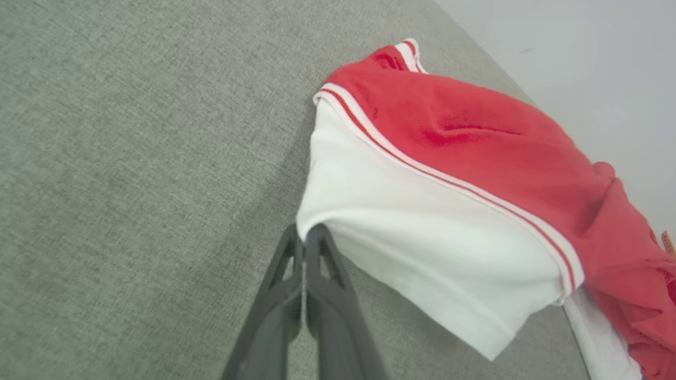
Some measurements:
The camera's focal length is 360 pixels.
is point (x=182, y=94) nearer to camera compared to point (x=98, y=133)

nope

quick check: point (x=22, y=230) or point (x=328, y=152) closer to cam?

Point (x=22, y=230) sits closer.

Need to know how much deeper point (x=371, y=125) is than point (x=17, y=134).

Approximately 8.8 cm.

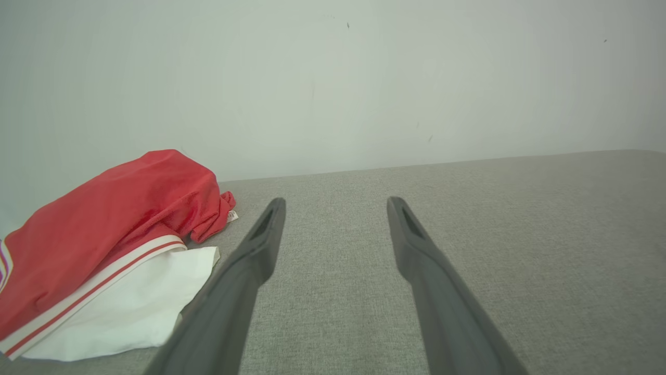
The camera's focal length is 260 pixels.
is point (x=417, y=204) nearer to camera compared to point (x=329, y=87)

yep

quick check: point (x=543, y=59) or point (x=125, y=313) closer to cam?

Point (x=125, y=313) sits closer.

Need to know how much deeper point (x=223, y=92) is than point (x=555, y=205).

Approximately 23.8 cm.

